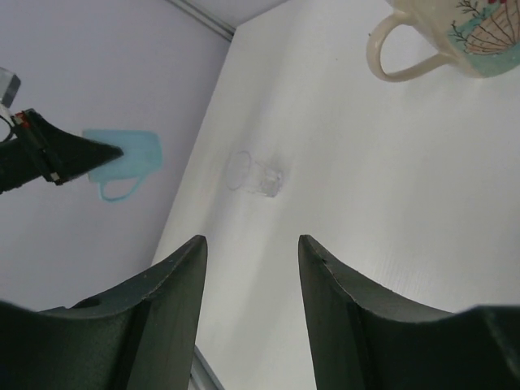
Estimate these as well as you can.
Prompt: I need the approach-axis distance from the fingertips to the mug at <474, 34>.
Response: About 18.4 cm

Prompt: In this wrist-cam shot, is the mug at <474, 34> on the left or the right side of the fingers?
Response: Right

